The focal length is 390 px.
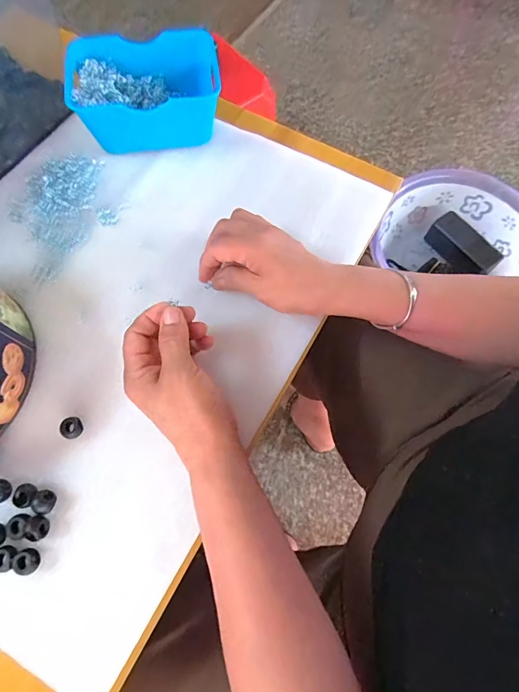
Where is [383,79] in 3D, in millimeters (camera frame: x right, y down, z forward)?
(378, -814, 1208)

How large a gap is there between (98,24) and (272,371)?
2.063 meters

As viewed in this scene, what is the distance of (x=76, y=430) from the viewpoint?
1.082ft

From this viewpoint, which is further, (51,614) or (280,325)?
(280,325)

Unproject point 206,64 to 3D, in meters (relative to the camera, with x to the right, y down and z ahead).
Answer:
(-0.058, -0.311, 0.436)

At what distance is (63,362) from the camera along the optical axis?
35.4 centimetres

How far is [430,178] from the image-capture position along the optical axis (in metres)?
0.696

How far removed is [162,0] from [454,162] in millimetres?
1451

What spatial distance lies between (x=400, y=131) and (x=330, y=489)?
1.031 metres

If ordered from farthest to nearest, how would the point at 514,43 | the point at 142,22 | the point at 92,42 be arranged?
the point at 142,22 → the point at 514,43 → the point at 92,42

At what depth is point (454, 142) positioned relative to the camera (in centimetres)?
114.6

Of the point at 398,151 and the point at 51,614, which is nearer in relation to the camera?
the point at 51,614

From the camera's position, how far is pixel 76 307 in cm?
37.1

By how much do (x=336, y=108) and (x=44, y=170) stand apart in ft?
3.461

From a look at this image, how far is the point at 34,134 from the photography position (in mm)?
448

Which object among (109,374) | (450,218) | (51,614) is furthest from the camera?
(450,218)

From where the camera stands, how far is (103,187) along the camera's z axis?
41.8 centimetres

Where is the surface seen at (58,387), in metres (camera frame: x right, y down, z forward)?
(-0.176, 0.036, 0.345)

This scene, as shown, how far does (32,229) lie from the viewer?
396 mm

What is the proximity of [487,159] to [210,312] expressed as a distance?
3.800ft

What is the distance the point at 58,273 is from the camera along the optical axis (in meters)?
0.381

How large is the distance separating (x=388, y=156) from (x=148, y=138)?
948 millimetres

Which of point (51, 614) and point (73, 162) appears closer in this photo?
point (51, 614)
